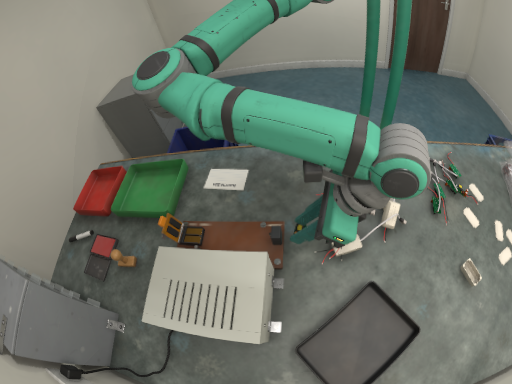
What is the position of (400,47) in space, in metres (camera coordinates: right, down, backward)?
(0.594, -0.594, -0.697)

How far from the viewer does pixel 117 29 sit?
1539 millimetres

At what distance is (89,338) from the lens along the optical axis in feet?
1.240

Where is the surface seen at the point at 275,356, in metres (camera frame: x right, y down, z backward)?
(0.041, 0.342, -0.400)

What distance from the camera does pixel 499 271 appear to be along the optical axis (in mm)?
350

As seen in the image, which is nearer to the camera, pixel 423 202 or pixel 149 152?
pixel 423 202

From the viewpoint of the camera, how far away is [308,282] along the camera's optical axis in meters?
0.482

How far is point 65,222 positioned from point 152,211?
1.187 metres

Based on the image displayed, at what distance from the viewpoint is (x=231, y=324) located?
1.239 feet

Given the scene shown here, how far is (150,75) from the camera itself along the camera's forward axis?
11.99 inches

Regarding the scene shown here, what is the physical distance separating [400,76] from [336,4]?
1.817 metres

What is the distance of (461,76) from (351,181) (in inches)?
143.02

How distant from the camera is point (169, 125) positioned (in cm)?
177.3

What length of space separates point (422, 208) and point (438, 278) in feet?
0.643

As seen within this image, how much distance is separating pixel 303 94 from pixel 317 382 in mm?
2330

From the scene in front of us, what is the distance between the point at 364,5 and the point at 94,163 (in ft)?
9.973

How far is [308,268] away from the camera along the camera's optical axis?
501mm

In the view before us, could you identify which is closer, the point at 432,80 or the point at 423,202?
the point at 423,202

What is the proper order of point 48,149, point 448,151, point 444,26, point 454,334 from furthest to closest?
point 444,26 > point 48,149 > point 448,151 > point 454,334

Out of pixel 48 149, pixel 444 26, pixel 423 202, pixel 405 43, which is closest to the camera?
pixel 423 202

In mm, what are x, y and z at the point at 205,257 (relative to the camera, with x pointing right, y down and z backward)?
(-100, 129, -439)

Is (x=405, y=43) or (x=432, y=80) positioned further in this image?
(x=432, y=80)

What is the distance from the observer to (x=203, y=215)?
2.095ft
